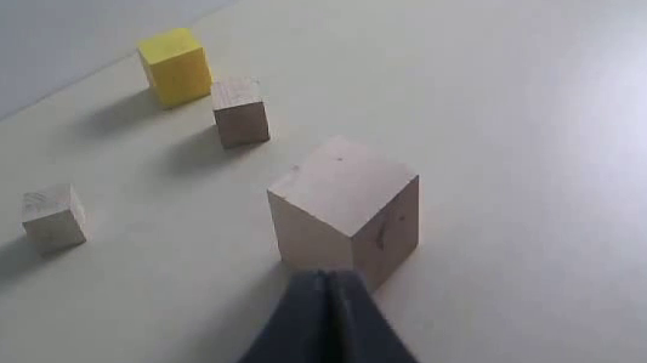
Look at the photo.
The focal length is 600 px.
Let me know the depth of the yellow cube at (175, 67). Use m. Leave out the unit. 0.644
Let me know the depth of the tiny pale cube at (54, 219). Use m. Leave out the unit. 0.497
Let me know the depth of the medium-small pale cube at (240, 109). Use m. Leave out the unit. 0.578
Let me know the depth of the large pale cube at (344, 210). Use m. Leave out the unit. 0.409
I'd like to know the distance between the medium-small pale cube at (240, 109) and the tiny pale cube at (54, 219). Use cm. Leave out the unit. 19.0
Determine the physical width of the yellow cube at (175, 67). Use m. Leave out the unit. 0.069
